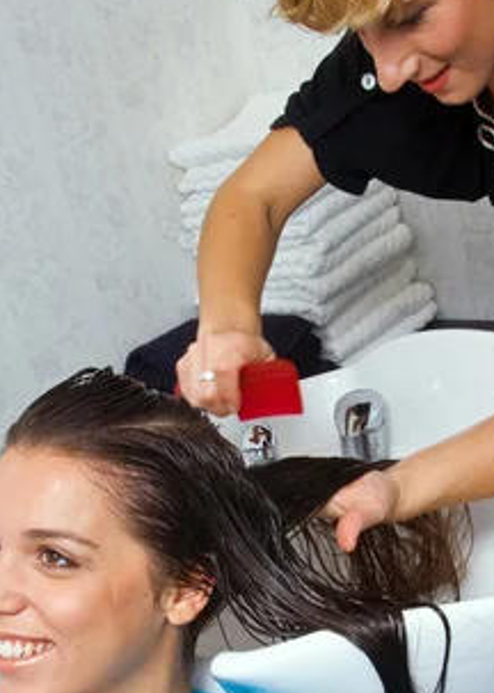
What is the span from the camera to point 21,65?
6.67 feet

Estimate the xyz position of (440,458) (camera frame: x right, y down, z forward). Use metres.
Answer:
(0.18, 0.11, 1.32)

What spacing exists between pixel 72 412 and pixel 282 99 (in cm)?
134

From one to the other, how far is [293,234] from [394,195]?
0.93 ft

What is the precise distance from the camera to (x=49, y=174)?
2.08m

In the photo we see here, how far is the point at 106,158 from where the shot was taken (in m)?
2.20

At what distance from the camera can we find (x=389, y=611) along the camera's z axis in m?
1.13

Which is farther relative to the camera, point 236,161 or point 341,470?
point 236,161

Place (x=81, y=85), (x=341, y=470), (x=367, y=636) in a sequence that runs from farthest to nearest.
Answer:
(x=81, y=85) → (x=341, y=470) → (x=367, y=636)

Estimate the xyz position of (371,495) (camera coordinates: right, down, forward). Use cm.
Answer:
(11, 14, 129)

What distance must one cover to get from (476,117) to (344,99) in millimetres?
154

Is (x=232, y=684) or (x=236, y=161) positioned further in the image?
(x=236, y=161)

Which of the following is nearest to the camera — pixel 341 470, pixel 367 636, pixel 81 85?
pixel 367 636

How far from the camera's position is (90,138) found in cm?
216

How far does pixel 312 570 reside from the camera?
1.29 meters

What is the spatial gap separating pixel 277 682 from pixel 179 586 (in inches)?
7.1

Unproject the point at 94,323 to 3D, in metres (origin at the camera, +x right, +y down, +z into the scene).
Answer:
(-0.23, -0.03, 2.17)

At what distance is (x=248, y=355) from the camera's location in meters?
1.46

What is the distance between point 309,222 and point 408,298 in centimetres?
30

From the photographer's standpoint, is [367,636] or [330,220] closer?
[367,636]

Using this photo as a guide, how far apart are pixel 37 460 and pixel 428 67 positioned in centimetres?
51

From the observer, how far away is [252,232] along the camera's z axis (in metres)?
1.64

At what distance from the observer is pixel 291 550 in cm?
129
